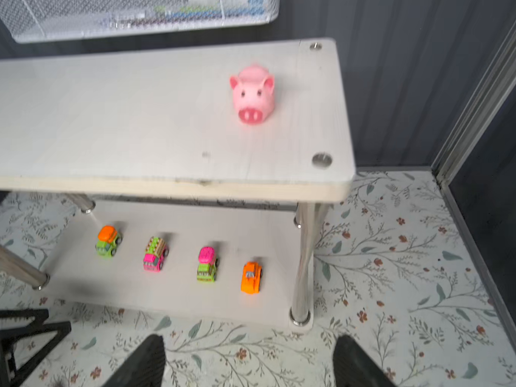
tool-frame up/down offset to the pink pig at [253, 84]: up: 8 centimetres
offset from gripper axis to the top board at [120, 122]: left: 11 centimetres, up: 5 centimetres
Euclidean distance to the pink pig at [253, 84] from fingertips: 15 centimetres
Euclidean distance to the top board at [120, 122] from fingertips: 20 centimetres
